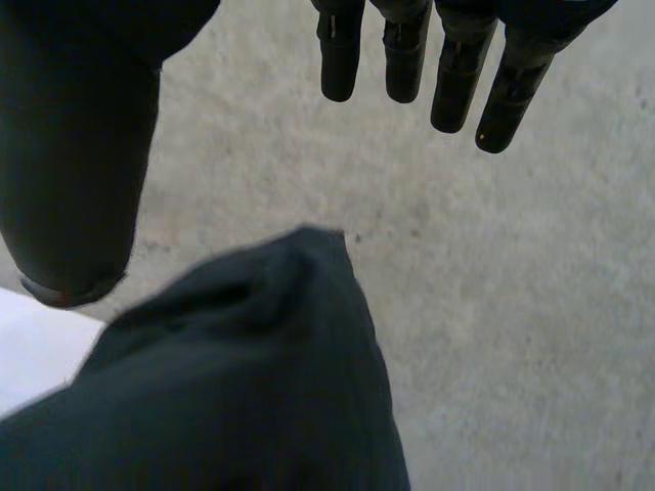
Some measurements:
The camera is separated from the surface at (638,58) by 51 centimetres.
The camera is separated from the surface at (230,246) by 50 centimetres.
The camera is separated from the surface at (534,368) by 56 centimetres.
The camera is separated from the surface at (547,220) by 54 centimetres.
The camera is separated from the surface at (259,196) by 50 centimetres.
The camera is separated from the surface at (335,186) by 51 centimetres.
